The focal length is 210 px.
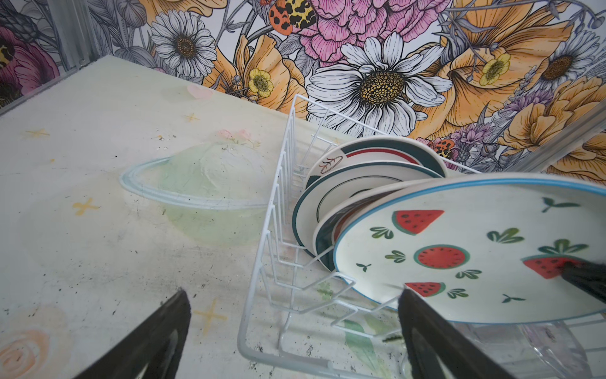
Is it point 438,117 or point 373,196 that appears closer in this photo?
point 373,196

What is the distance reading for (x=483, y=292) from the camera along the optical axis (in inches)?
7.74

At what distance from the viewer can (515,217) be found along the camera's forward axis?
14.8 centimetres

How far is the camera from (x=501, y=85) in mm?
516

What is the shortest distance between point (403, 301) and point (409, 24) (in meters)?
0.519

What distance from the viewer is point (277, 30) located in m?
0.437

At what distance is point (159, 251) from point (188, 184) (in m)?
0.098

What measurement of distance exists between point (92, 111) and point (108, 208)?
0.186 metres

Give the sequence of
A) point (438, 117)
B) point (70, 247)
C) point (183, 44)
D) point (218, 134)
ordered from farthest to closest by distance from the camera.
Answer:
point (438, 117)
point (183, 44)
point (218, 134)
point (70, 247)

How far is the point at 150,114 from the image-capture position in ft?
1.227

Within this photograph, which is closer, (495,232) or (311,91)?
(495,232)

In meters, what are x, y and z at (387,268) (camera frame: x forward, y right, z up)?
(0.205, 0.089, -0.077)

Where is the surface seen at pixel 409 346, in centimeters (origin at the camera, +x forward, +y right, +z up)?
(8.8, 4.8, -6.4)

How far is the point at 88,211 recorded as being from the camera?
0.782 ft

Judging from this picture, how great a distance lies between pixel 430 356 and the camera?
3.17 inches

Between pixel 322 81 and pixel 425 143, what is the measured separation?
364mm

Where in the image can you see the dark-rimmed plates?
(360, 183)

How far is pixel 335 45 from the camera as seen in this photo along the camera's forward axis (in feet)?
1.491

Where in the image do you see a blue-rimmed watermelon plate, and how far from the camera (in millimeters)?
[459,242], 171 millimeters
